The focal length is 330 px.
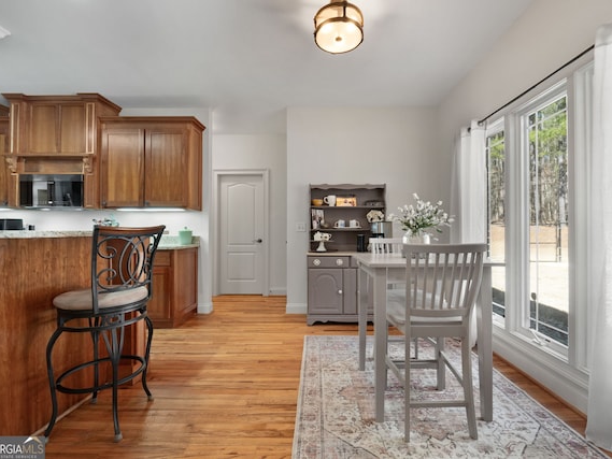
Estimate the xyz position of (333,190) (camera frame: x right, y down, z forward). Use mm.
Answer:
(386, -525, 4499)

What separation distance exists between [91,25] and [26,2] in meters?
0.39

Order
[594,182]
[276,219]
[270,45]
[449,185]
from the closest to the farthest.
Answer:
1. [594,182]
2. [270,45]
3. [449,185]
4. [276,219]

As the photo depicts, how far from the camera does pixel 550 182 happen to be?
2311mm

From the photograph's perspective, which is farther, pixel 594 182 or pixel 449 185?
pixel 449 185

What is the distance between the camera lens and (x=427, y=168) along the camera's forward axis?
437 centimetres

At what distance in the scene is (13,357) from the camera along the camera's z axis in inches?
66.2

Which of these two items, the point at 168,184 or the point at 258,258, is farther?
the point at 258,258

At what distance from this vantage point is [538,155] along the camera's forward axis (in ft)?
8.02

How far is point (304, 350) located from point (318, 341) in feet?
0.98

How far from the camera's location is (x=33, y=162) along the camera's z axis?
4.16m

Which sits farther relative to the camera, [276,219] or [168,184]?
[276,219]

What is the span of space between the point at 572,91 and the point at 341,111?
2794 millimetres

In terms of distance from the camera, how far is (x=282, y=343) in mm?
3254

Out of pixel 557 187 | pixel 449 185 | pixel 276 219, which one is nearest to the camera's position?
pixel 557 187

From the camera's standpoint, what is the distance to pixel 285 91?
3.93 m

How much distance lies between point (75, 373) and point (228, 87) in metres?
3.09

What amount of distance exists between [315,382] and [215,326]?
1888 mm

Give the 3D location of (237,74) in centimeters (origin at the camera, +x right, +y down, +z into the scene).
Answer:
(-71, -162, 351)

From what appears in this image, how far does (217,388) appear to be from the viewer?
7.62 ft

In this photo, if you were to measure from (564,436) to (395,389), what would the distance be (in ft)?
3.04

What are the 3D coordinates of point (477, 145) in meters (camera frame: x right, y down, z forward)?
(1.61, -0.79, 3.07)

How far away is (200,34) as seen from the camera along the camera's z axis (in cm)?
280
